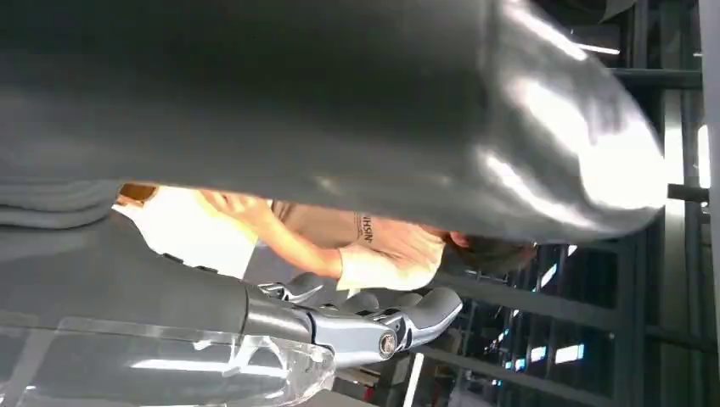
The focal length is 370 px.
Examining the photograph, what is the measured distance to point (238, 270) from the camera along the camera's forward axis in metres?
0.66

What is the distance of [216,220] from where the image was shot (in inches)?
23.48

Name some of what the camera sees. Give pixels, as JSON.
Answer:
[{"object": "beige shirt", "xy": [374, 246]}]

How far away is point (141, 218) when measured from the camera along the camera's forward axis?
47.9 cm
